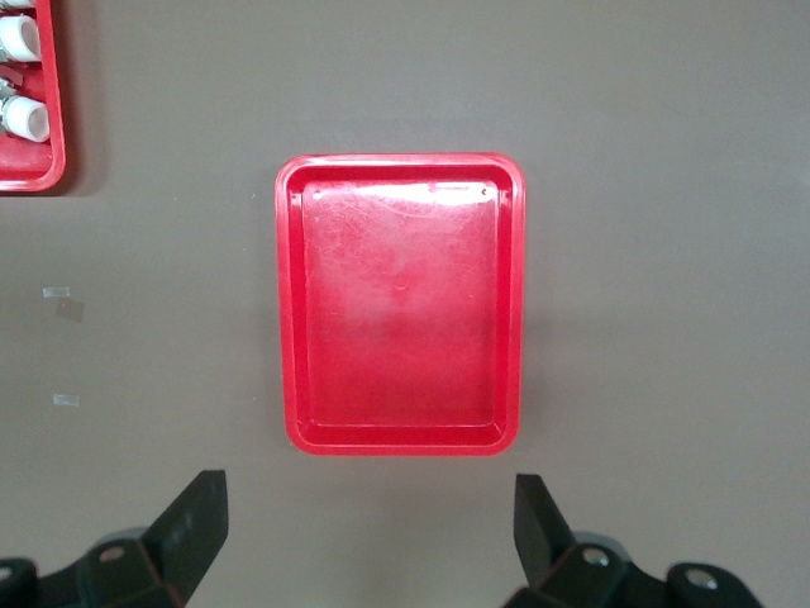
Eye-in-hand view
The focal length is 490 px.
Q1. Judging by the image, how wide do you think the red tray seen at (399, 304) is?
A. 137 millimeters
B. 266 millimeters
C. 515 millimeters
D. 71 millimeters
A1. B.

